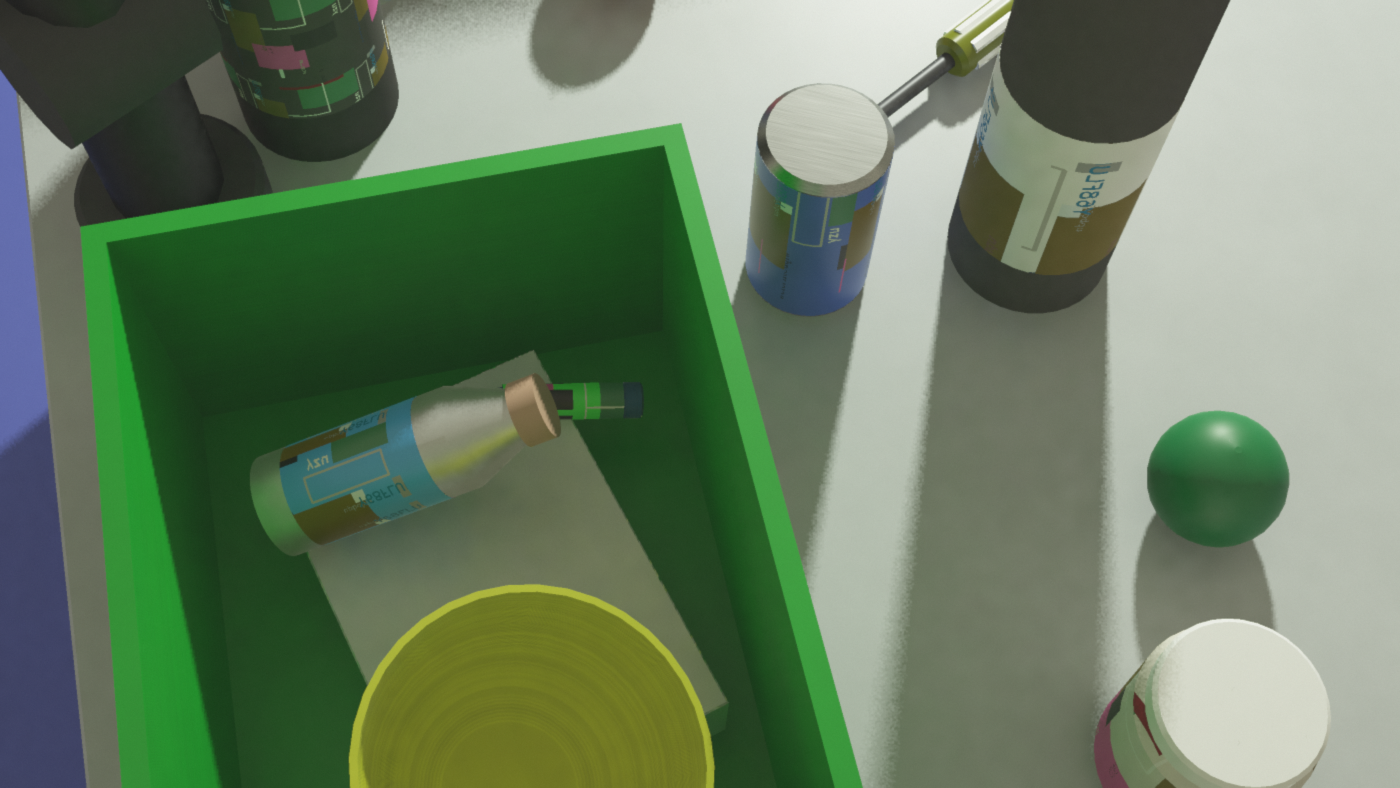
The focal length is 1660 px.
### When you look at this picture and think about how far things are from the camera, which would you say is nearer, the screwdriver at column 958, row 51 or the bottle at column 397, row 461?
the bottle

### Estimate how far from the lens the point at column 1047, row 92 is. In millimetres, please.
about 738 mm

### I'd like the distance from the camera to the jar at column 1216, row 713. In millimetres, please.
about 693 mm

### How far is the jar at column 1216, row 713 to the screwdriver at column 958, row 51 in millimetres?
about 414 mm

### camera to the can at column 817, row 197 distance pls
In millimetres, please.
about 782 mm

